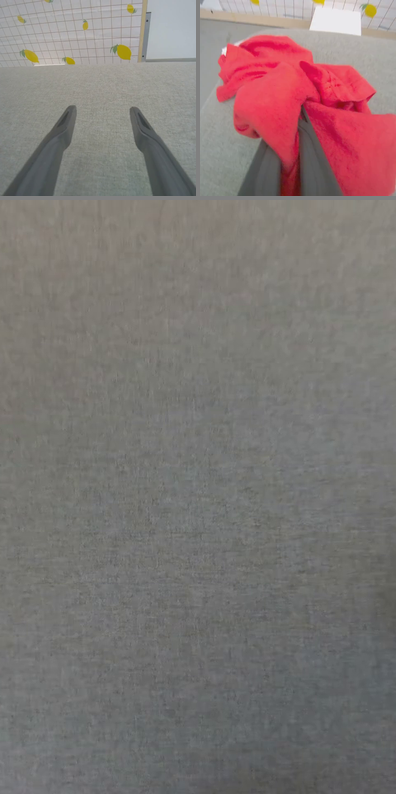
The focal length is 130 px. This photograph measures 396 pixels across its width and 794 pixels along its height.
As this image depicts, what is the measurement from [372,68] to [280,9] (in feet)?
2.338

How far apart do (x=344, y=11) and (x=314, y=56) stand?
1.948 ft

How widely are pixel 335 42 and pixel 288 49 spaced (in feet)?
0.363

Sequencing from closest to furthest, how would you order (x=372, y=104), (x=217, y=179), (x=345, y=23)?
(x=217, y=179) < (x=372, y=104) < (x=345, y=23)

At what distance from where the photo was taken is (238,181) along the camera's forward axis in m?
0.154

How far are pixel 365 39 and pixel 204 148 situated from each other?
1.090 ft

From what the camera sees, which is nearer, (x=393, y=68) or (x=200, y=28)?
(x=393, y=68)

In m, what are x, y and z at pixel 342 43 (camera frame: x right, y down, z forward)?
(0.084, -0.104, 0.261)

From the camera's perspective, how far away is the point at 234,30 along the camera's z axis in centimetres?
83.2

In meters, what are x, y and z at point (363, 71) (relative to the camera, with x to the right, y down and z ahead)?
(0.103, -0.043, 0.224)

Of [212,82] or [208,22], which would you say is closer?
[212,82]

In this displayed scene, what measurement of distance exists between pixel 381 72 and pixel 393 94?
0.135 feet

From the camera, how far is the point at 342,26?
0.620m

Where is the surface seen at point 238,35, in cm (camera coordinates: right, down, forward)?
(-38.2, -40.0, 81.2)

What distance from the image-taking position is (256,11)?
0.769 meters

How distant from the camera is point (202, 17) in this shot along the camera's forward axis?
871 mm

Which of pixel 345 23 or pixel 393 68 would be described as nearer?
pixel 393 68

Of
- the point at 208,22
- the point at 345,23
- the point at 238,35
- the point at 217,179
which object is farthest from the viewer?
the point at 208,22

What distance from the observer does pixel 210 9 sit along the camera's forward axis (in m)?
0.802

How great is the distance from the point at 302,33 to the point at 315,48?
0.056 meters

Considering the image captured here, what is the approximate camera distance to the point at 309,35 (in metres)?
0.277

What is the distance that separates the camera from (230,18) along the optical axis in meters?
0.842

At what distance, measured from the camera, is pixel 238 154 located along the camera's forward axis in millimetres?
168
